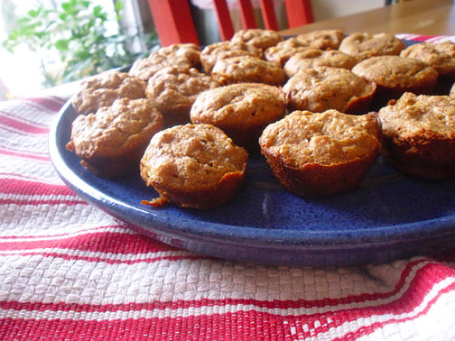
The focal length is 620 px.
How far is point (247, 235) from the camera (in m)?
0.23
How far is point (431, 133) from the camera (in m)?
0.26
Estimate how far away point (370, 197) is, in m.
0.27
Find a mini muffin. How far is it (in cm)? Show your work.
Pixel: (320, 151)
Edges: (265, 156), (378, 144)
Apparent size = √((378 - 265)² + (156 - 144)²) = 114 px
Actual size ≈ 4.9 cm
Distance = focal length · actual size / apparent size = 620 · 4.9 / 114 = 26.6 cm
